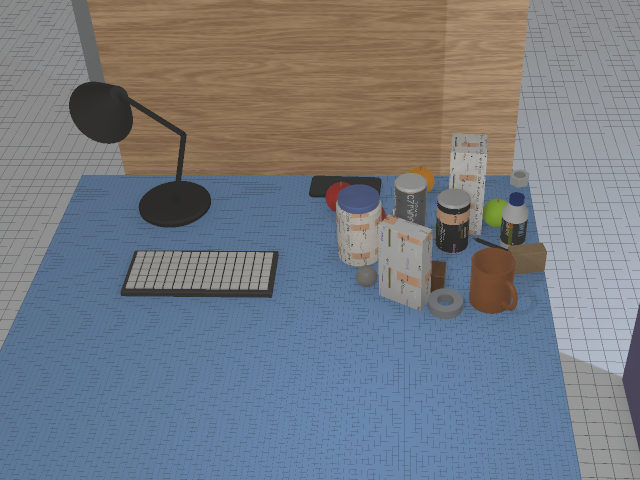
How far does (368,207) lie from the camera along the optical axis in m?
1.783

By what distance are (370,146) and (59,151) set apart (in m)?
1.556

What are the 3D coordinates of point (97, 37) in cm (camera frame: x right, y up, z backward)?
(-55.2, 50.2, -230.0)

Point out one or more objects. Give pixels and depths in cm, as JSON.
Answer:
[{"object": "ball", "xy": [366, 276], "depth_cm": 179.8}]

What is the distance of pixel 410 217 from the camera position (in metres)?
1.905

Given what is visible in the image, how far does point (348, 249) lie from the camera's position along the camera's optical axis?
1.846 meters

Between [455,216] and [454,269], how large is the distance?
0.357 ft

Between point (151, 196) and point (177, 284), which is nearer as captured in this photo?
point (177, 284)

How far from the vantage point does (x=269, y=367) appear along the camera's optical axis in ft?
5.481

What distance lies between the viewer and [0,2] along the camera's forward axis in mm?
4612

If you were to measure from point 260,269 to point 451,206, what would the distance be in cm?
39.9

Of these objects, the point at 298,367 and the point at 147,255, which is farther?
the point at 147,255

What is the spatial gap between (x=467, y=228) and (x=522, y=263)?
131mm

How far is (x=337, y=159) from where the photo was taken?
247.9 centimetres

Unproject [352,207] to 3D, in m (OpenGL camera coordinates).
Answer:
(0.062, 0.062, -1.783)

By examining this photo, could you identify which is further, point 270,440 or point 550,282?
point 550,282

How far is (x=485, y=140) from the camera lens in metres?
1.845

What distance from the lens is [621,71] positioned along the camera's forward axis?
3.787m
